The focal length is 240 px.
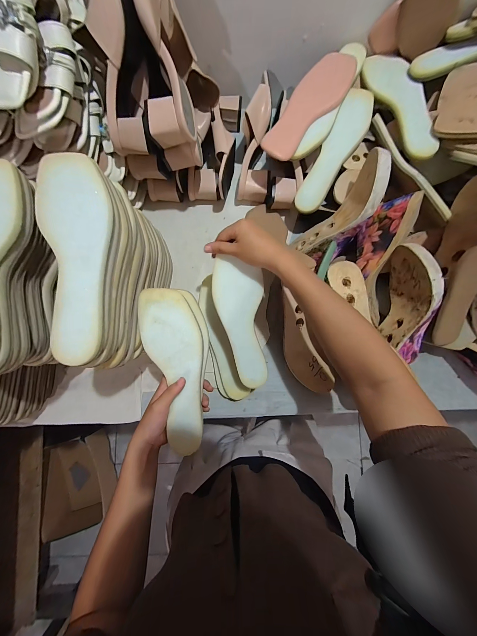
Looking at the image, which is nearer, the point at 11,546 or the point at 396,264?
the point at 396,264

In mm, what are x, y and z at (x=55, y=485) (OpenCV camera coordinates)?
(-841, 769, 1093)

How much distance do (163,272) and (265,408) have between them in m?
0.333

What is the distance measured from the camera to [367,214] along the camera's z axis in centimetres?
37.7

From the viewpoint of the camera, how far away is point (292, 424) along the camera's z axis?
0.562 meters

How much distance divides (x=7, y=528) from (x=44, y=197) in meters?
1.355

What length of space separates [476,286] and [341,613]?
465mm

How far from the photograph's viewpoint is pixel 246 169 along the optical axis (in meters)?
0.476

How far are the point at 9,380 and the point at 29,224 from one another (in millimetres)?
249

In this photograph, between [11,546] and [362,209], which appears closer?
[362,209]

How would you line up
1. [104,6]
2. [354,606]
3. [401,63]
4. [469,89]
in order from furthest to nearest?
[401,63]
[469,89]
[104,6]
[354,606]

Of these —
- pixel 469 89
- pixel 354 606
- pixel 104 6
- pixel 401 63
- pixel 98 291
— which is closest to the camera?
pixel 354 606

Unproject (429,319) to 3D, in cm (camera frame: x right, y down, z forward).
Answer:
(32.3, 0.3, 40.3)

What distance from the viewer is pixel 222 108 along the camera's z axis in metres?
0.501

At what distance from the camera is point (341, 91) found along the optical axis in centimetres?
42.7

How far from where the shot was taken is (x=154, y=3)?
30.1 cm

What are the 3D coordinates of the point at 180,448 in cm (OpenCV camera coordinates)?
(-8.5, 19.2, 35.0)

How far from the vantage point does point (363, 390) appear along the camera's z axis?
26.9cm

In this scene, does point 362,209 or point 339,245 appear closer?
point 362,209

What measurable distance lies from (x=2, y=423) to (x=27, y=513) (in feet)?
3.016

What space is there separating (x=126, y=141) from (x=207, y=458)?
584 millimetres

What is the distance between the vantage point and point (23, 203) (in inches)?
11.10

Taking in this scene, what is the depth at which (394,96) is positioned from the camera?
428 millimetres
